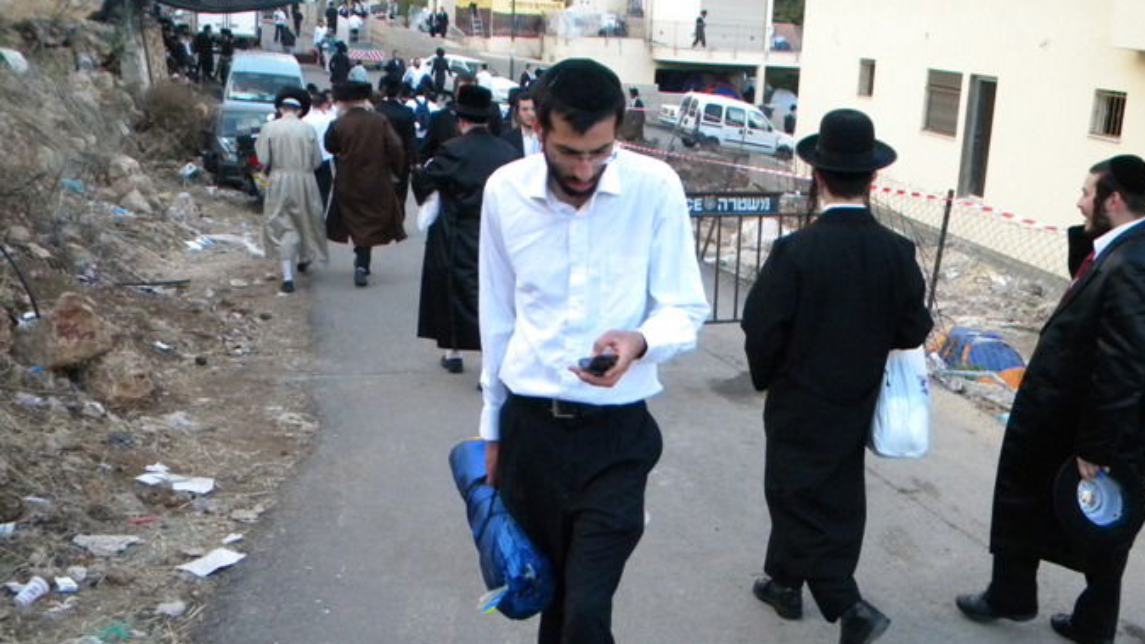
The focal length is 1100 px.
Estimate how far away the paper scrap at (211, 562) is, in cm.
430.9
